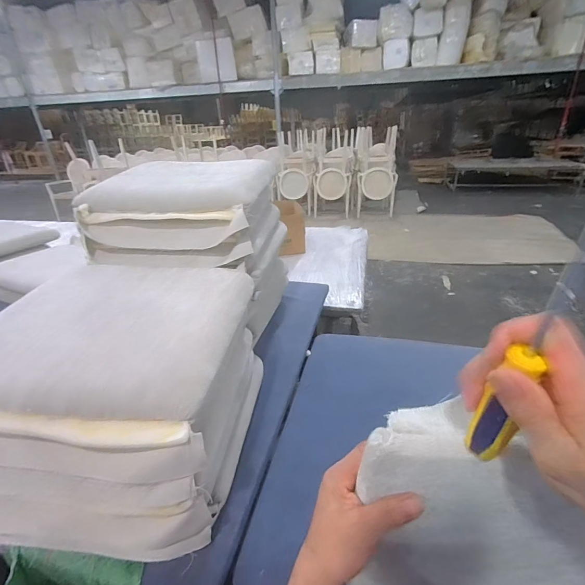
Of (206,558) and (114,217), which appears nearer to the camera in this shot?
(206,558)

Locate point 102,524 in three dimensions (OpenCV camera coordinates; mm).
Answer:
(-281, 343, 490)

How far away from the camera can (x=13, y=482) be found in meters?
0.49

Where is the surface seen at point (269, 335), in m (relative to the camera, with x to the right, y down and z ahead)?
(-0.070, 0.133, 1.024)

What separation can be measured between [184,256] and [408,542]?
657 mm

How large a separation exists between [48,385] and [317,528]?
1.279 ft

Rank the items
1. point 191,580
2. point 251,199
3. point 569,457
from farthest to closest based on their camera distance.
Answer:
point 251,199 → point 191,580 → point 569,457

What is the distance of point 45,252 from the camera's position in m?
1.25

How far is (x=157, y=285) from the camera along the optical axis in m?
0.65

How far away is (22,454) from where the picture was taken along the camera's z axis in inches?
18.34

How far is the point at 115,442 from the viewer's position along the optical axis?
0.43 metres

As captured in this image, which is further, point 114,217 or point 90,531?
point 114,217

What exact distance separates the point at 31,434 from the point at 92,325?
16.6 cm

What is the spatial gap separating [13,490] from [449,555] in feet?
1.98

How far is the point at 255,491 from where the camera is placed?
61.5cm

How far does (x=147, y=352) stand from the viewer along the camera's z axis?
48.1cm

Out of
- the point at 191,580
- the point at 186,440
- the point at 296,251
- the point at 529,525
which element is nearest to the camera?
the point at 529,525

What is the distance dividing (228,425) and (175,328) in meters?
0.20

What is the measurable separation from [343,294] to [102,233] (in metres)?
1.05

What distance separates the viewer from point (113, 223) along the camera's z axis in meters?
0.78

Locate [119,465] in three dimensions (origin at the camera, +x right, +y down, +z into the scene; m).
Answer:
(-0.233, 0.233, 0.445)

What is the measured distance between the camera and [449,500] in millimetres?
298

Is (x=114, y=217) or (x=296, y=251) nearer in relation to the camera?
(x=114, y=217)
